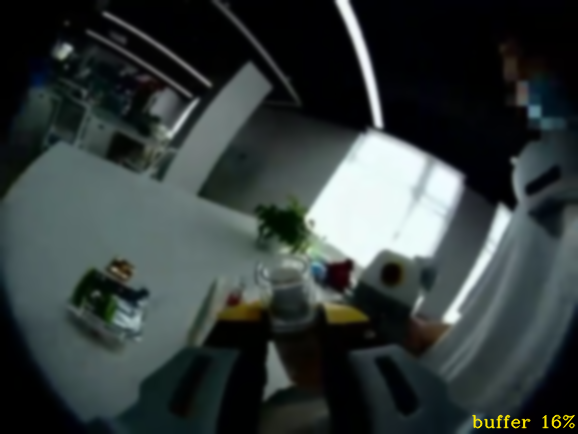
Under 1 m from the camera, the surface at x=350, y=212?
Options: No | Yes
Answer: No
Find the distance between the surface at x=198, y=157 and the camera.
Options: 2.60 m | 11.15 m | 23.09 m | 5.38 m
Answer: 2.60 m
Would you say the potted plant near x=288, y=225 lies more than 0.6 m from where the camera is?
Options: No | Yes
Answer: Yes
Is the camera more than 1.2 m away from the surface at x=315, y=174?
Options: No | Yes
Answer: Yes
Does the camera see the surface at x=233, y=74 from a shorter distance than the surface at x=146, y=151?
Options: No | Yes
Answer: Yes
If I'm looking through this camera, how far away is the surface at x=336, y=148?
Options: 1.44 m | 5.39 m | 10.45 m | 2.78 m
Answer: 2.78 m
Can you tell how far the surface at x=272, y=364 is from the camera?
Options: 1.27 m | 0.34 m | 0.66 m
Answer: 0.34 m
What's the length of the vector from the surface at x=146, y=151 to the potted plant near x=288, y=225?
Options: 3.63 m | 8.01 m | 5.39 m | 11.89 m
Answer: 3.63 m
